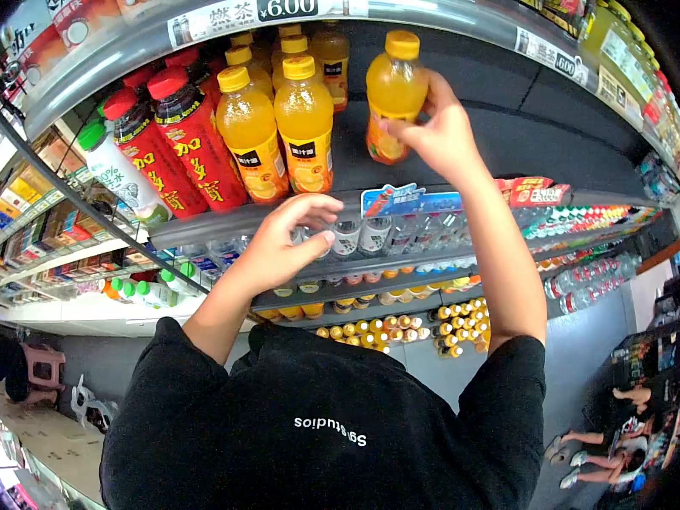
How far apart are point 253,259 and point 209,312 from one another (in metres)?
0.093

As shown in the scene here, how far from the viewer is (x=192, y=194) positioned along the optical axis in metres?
0.313

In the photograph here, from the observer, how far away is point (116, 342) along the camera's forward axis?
1.219 metres

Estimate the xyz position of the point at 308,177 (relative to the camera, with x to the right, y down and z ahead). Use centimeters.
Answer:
(-4.0, -10.0, 32.6)

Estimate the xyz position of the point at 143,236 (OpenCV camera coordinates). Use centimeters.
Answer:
(-32.4, -3.4, 34.4)

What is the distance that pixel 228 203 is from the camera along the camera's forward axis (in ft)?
1.109

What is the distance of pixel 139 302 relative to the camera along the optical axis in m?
0.637

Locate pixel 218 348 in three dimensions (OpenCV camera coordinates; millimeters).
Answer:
(-160, 123, 304)

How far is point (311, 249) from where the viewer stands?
0.852 feet

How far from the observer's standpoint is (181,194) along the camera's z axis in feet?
0.993

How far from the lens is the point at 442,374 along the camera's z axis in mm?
1355

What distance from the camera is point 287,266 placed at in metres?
0.257

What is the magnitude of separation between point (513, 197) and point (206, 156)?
0.514 metres

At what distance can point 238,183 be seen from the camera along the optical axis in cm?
32.5

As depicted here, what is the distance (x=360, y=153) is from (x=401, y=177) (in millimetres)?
79
